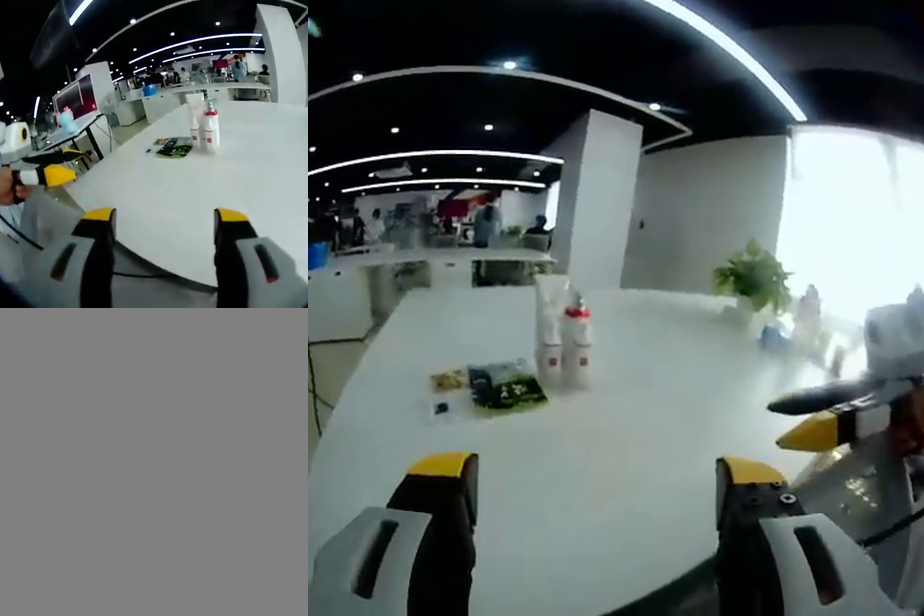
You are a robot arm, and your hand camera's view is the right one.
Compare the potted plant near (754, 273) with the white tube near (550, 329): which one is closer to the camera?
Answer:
white tube
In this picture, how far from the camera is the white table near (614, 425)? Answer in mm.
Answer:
371
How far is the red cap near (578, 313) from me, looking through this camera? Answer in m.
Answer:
0.453
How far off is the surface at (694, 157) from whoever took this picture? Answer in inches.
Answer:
114.9
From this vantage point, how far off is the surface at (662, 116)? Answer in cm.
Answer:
254.6
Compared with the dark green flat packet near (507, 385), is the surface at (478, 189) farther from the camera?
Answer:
Yes
